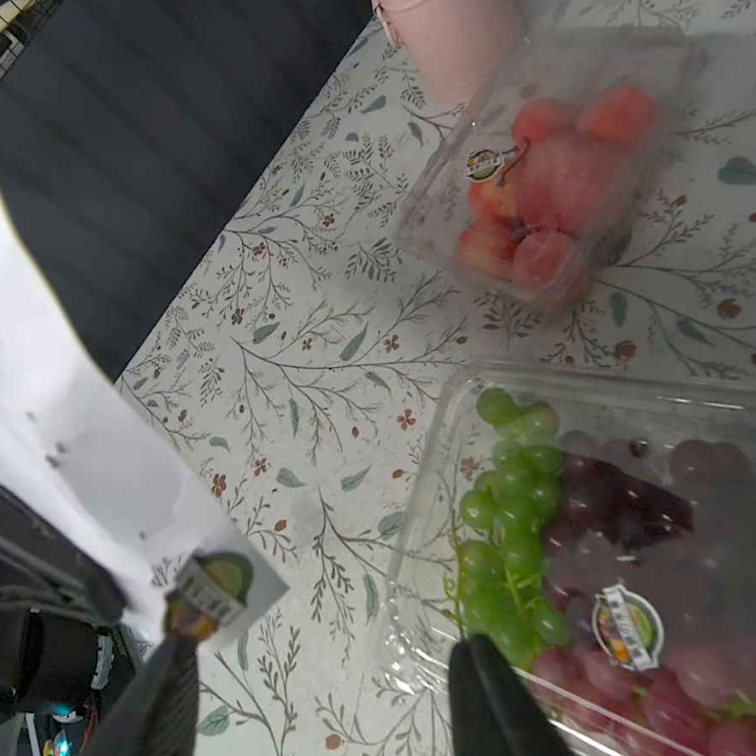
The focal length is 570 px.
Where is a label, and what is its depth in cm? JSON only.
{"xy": [625, 626], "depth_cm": 19.1}
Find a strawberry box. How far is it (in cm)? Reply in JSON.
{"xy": [554, 168], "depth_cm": 32.7}
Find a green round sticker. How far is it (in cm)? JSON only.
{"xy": [215, 588], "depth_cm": 10.7}
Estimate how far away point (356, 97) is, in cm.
62.6
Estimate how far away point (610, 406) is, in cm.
31.7
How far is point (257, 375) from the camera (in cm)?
51.5
